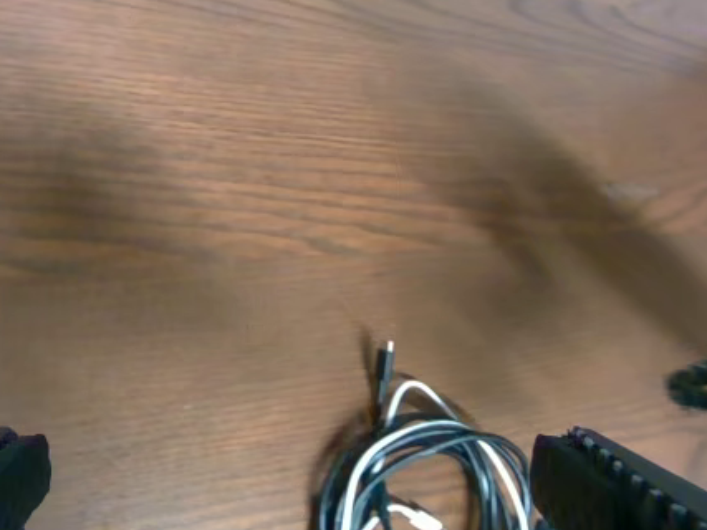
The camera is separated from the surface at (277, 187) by 37cm.
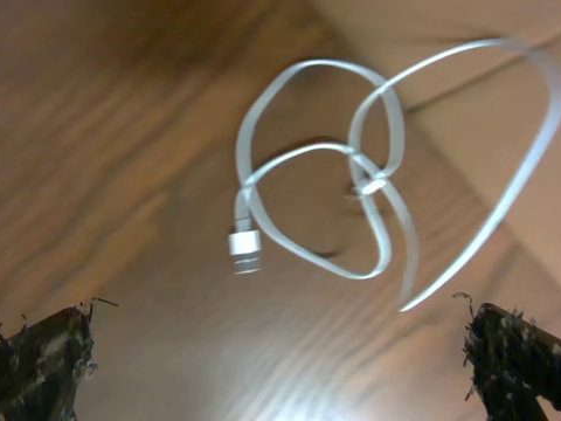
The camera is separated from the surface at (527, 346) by 8cm.
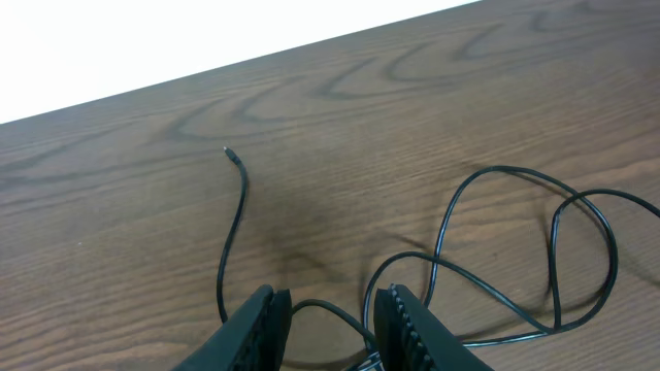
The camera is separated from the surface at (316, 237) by 34cm.
